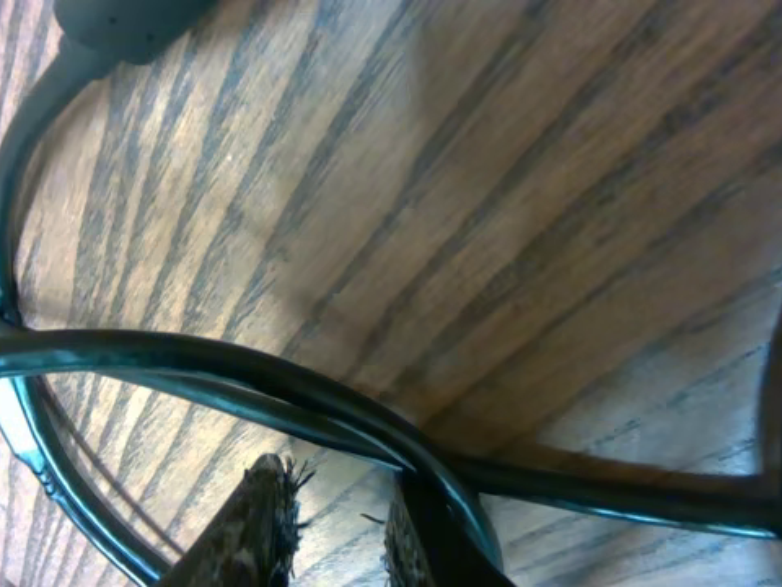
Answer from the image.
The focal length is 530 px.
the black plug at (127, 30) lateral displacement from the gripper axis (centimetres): 3.1 to the left
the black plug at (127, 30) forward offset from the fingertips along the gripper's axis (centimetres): 0.9
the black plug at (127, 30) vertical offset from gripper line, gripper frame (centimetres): 7.4 up
